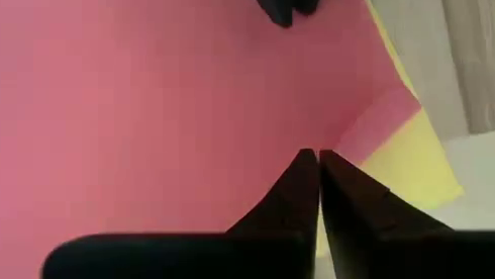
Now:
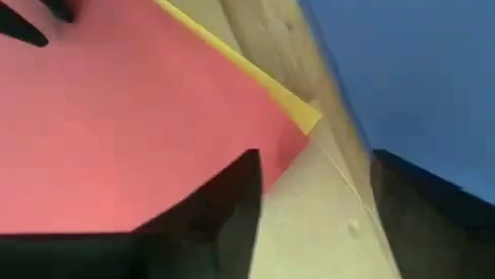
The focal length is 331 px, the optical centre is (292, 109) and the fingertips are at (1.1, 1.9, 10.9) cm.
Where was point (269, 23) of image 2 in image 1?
[487, 59]
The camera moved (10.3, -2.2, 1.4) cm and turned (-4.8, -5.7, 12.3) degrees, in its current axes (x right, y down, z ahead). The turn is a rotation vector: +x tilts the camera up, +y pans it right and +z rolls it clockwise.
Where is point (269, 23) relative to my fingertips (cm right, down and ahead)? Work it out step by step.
Match in image 1: (487, 59)
Lens distortion: small
With the camera's turn undone = (487, 59) rotated by (4.8, 5.7, -12.3) degrees = (519, -22)
Disparity in x = 519 - 269 = 250 px
Pixels from centre = 519 - 292 = 227 px
Depth = (focal length × move right - pixels from centre × move ahead) / disparity = (331 × 10.3 - 227 × 1.4) / 250 = (3409.3 - 317.8) / 250 = 3091.5 / 250 = 12.4 cm
Right of the camera = (x - centre x) × depth / focal length = (269 - 292) × 12.4 / 331 = -0.9 cm
Down from the camera = (y - centre y) × depth / focal length = (23 - 109) × 12.4 / 331 = -3.2 cm
From the fingertips = (right, down, depth) - fingertips = (-0.9, -3.2, 12.4) - (1.1, 1.9, 10.9) = (-2.0, -5.1, 1.5) cm
Is that point where the fingertips would close? no
